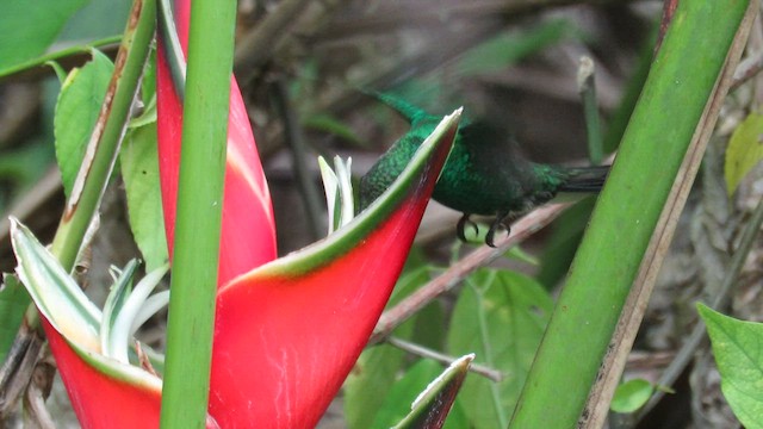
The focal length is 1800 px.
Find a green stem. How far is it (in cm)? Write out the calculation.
Position in the image: (590, 110)
Edge pixels: (584, 57), (597, 165)
Apparent size = sqrt((597 - 584)^2 + (165 - 57)^2) = 109 px
Physical size ≈ 4.4 cm
Distance = focal length * physical size / apparent size = 1800 * 4.4 / 109 = 72.7 cm
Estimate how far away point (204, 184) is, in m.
0.427
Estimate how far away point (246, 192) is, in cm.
46.9
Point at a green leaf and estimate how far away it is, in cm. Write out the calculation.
Position in the image: (79, 113)
Edge pixels: (67, 197), (95, 50)
Apparent size = sqrt((95 - 67)^2 + (197 - 50)^2) = 150 px
Physical size ≈ 4.6 cm
Distance = focal length * physical size / apparent size = 1800 * 4.6 / 150 = 55.2 cm
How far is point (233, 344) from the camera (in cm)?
45.7
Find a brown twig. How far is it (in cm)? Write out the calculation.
Position in the image: (464, 269)
Edge pixels: (368, 341), (569, 203)
Apparent size = sqrt((569 - 368)^2 + (341 - 203)^2) = 244 px
Physical size ≈ 9.2 cm
Distance = focal length * physical size / apparent size = 1800 * 9.2 / 244 = 67.9 cm
